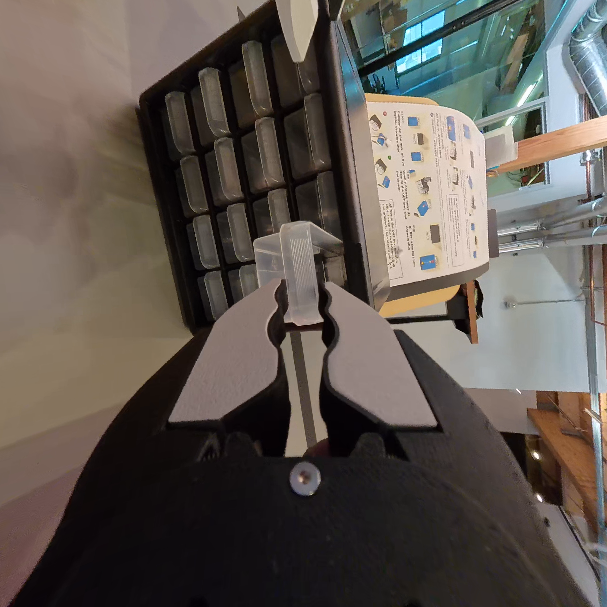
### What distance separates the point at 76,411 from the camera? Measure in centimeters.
20.0 cm, roughly.

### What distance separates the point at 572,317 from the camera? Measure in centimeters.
358.8 cm, roughly.

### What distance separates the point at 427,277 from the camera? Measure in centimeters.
44.2 cm, roughly.

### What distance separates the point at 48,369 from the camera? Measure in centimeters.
18.9 cm, roughly.

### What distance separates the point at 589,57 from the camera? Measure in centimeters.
239.5 cm, roughly.

